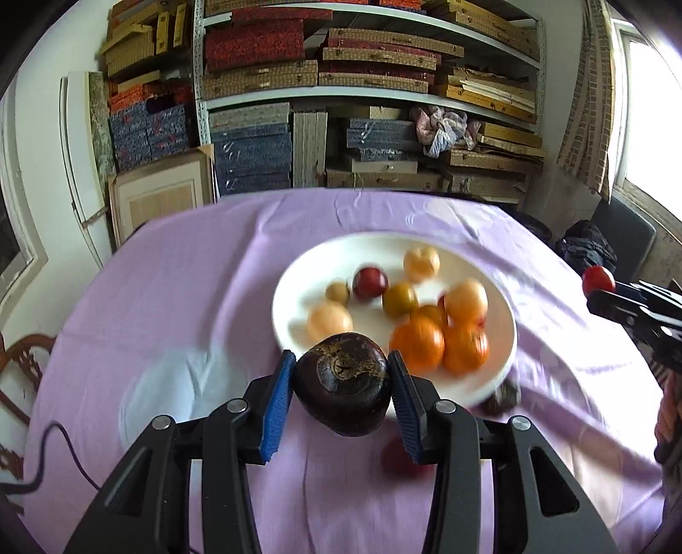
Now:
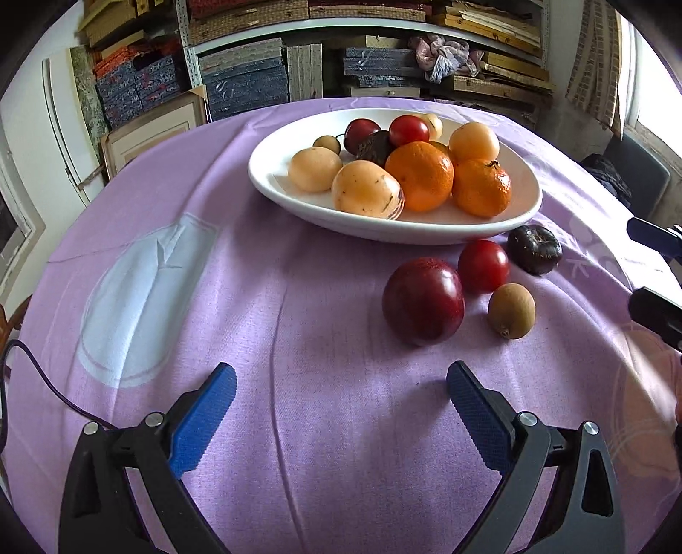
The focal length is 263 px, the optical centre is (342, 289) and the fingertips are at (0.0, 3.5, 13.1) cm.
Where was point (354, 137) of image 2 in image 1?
[363, 289]
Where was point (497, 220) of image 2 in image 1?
[474, 385]
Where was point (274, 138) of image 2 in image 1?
[291, 275]
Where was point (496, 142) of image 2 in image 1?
[484, 294]
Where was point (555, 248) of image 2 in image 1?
[516, 397]
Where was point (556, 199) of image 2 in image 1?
[531, 329]
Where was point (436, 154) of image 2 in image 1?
[432, 335]
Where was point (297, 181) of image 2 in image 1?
[313, 336]
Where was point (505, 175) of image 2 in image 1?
[484, 338]
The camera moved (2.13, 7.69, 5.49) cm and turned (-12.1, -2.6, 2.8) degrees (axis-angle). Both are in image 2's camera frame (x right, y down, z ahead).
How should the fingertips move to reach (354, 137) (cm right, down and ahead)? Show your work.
Same point in image 1: (363, 289)
Lens distortion: too large to triangulate
Depth ≈ 21.3 cm
Right of the camera ≈ 1.1 cm
Down from the camera ≈ -14.0 cm
Offset = (right, down, depth) − fingertips = (1.1, -14.0, 21.3) − (0.0, 3.5, 13.1) = (1.1, -17.5, 8.2) cm
If I closed now, would that point be between the fingertips? no
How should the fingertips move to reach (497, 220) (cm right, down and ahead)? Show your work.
Same point in image 1: (474, 385)
Lens distortion: too large to triangulate
Depth ≈ 15.9 cm
Right of the camera ≈ 11.1 cm
Down from the camera ≈ -4.9 cm
Offset = (right, down, depth) − fingertips = (11.1, -4.9, 15.9) − (0.0, 3.5, 13.1) = (11.1, -8.4, 2.8) cm
If I closed now, would that point be between the fingertips? no
